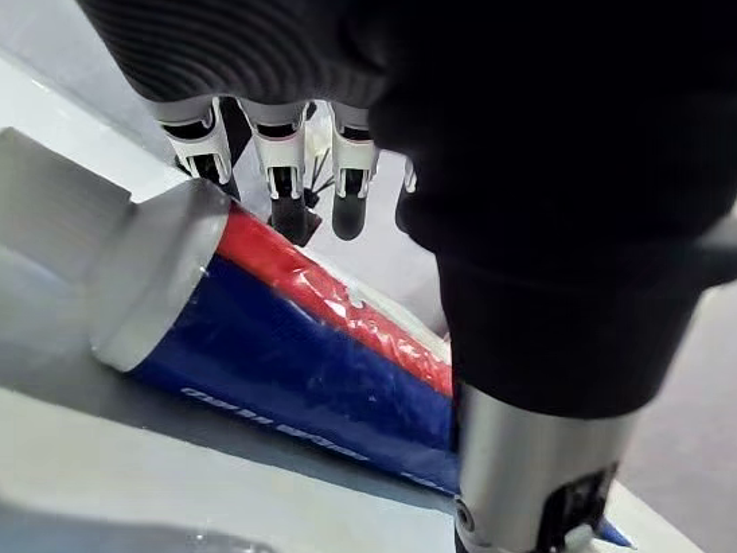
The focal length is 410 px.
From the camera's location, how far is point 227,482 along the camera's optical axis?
9.4cm

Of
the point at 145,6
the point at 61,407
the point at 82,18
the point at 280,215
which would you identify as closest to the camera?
the point at 145,6

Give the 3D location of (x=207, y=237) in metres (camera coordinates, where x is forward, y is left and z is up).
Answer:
(0.097, 0.039, 0.009)

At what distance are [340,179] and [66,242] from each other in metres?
0.10

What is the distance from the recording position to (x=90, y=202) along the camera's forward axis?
95 mm

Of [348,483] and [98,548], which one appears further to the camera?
[348,483]

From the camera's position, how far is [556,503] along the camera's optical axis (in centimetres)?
7.1

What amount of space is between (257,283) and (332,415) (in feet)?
0.15

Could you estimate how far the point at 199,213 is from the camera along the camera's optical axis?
0.10 metres

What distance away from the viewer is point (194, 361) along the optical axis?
0.318 feet

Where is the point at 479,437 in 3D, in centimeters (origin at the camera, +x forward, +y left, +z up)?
(6.9, -1.9, -2.8)

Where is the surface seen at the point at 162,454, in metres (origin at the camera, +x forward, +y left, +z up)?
(0.090, 0.047, -0.040)

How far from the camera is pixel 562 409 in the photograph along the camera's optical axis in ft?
0.20

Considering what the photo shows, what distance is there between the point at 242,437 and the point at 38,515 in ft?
0.16

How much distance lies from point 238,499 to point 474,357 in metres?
0.07

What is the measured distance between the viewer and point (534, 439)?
64mm

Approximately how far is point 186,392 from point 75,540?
41mm

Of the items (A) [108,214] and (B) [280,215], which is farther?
(B) [280,215]

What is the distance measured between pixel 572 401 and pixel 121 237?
0.10 m

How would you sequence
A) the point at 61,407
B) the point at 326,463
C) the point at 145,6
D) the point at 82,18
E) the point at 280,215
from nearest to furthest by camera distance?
the point at 145,6 → the point at 61,407 → the point at 326,463 → the point at 280,215 → the point at 82,18

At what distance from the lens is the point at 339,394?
0.12 meters

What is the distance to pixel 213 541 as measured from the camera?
7.6 cm

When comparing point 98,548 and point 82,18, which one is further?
point 82,18
